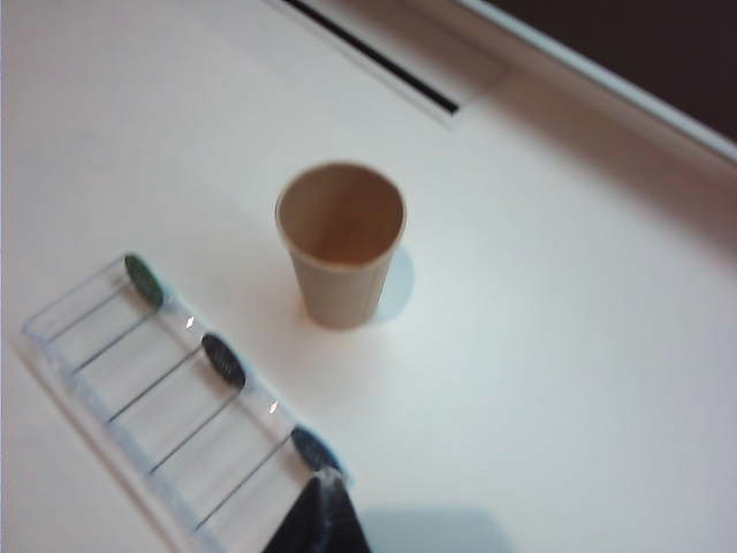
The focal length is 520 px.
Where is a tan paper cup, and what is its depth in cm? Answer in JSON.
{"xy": [341, 216], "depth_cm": 34.3}
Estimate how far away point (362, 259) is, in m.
0.371
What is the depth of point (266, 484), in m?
0.298
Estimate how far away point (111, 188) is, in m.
0.411
